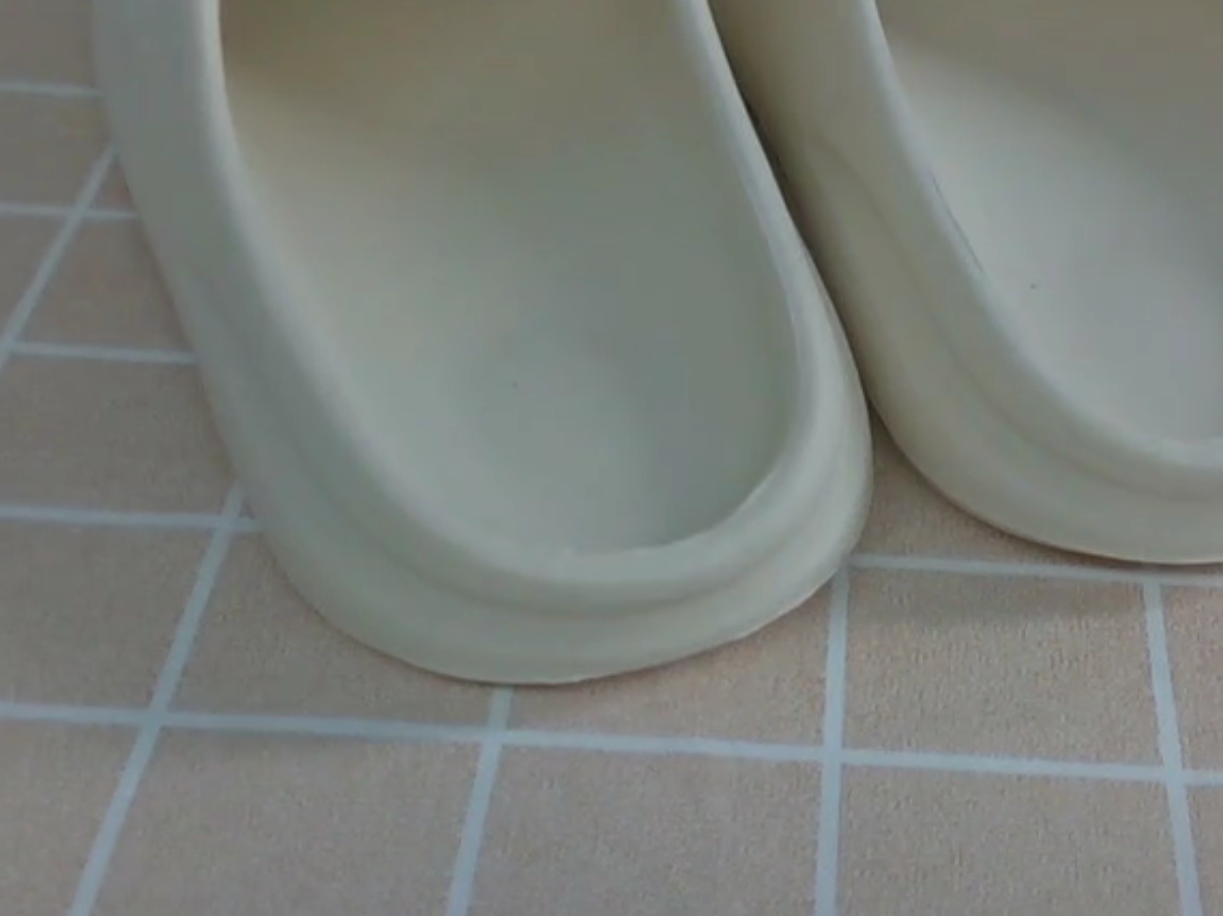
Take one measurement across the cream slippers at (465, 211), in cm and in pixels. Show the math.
Real size ≈ 9.6 cm
Endpoints: (179, 308), (747, 117)
Apparent size = sqrt((747 - 179)^2 + (308 - 117)^2) = 599 px
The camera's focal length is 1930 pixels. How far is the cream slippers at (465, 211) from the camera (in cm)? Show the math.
Distance from the camera = focal length * real size / apparent size = 1930 * 9.6 / 599 = 30.9 cm
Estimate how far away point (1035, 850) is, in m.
0.265
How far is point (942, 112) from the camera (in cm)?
36.0
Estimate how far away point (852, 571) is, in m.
0.305
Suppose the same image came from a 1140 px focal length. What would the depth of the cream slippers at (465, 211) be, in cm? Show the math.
Distance from the camera = focal length * real size / apparent size = 1140 * 9.6 / 599 = 18.3 cm
